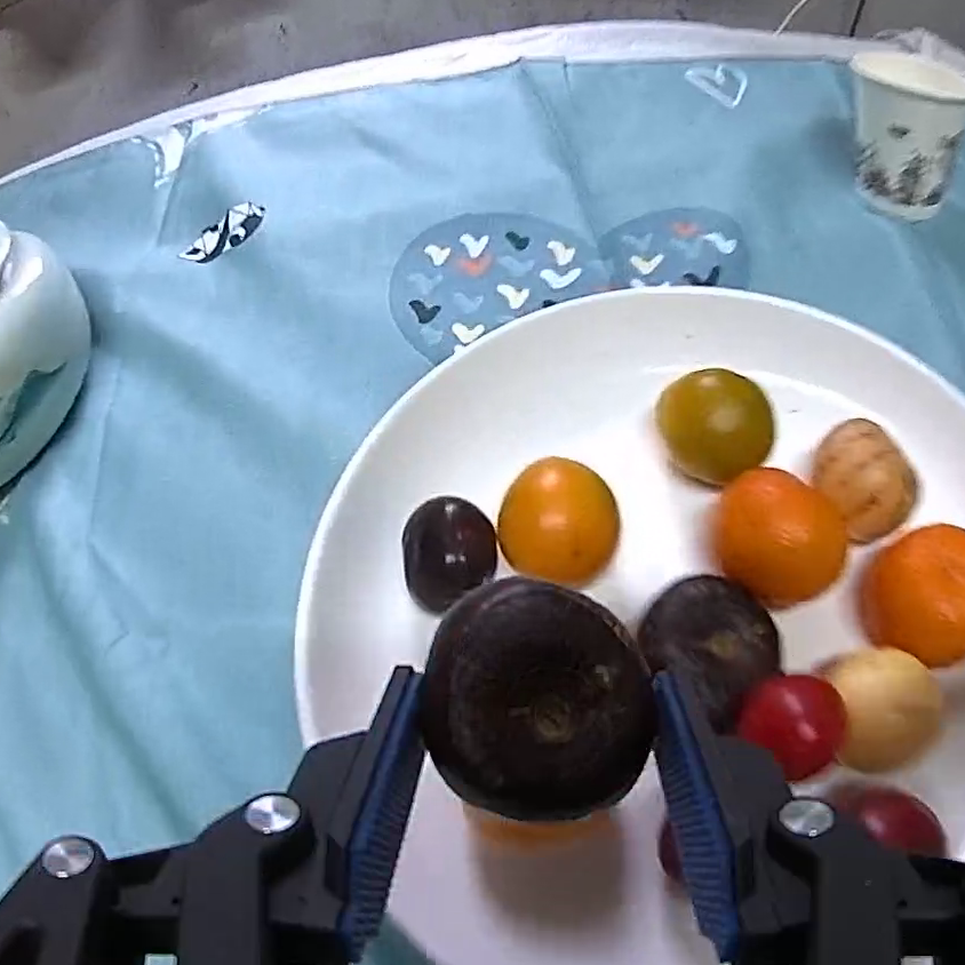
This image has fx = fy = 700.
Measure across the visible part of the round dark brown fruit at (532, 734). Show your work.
True size ≈ 4.0 cm
Edges: (515, 820), (562, 588)
Apparent size = √((562 - 515)² + (820 - 588)²) = 237 px
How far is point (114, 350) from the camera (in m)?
0.28
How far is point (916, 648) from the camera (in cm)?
18.5
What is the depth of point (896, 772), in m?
0.19
